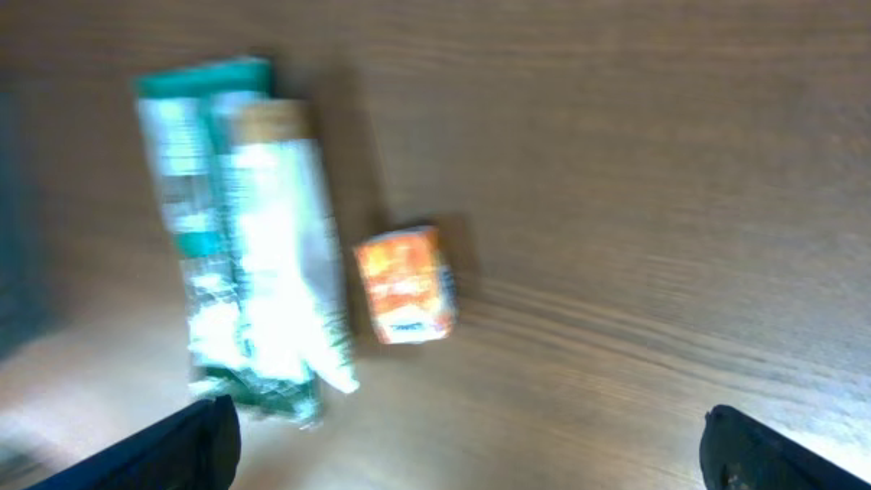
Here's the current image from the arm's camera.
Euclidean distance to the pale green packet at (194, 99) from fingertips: 40.5 centimeters
